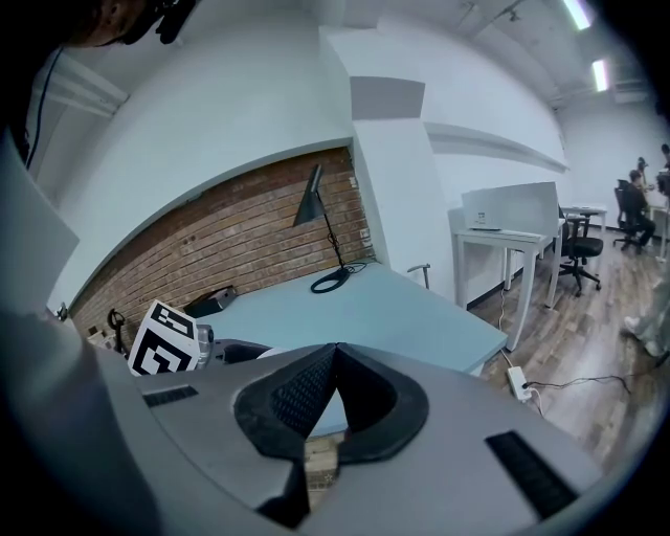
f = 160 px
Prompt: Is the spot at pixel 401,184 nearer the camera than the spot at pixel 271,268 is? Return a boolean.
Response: True

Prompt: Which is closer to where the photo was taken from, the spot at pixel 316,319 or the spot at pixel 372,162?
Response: The spot at pixel 316,319.

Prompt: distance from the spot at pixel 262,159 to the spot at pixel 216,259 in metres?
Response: 0.630 m.

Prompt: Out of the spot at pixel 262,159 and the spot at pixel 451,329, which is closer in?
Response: The spot at pixel 451,329.

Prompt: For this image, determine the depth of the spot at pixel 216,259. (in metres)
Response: 0.822 m.

